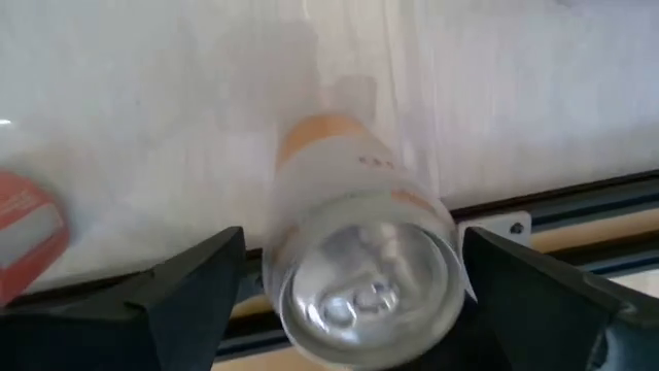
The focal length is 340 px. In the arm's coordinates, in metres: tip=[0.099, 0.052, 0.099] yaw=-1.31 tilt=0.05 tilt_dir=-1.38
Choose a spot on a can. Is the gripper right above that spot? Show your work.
Can: at (383, 303)
Where the gripper would land: (361, 241)
Gap right in the picture ≈ 0.006 m
Gap up in the picture ≈ -0.017 m
Picture right, in the arm's axes = (cos(yaw), sin(yaw)) = (cos(-1.31), sin(-1.31)) = (0.258, -0.966)
Picture up, in the arm's axes = (-sin(yaw), cos(yaw)) = (0.966, 0.258)
Move = gap right * picture right + gap up * picture up = 0.006 * (0.258, -0.966) + (-0.017) * (0.966, 0.258) = (-0.015, -0.010) m
New position = tip + move = (0.099, 0.052) + (-0.015, -0.010) = (0.084, 0.042) m
Length of the move = sqrt((-0.015)^2 + (-0.010)^2) = 0.018 m
Lined up (within 0.02 m)? 0.018 < 0.02, so yes
